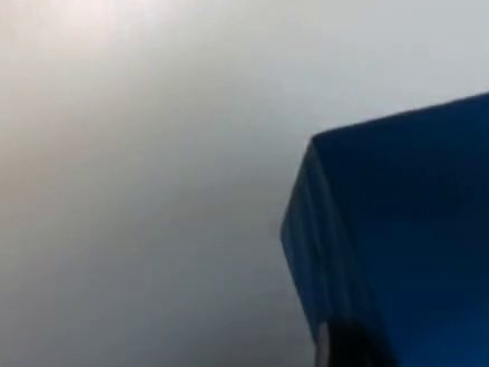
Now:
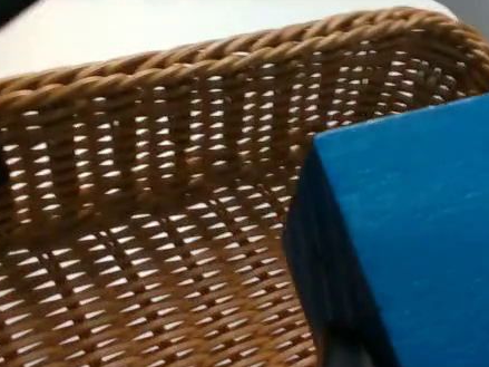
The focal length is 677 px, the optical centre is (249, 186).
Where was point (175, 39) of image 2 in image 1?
out of view
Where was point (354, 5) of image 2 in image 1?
out of view
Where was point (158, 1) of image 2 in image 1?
out of view
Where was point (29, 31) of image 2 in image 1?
out of view
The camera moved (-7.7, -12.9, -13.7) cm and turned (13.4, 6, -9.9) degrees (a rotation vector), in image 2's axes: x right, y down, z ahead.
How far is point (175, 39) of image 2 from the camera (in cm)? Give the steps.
Match in image 1: out of view, so can't triangulate
Depth ≈ 55.3 cm
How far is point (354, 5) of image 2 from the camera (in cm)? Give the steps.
Match in image 1: out of view, so can't triangulate
Depth ≈ 65.1 cm
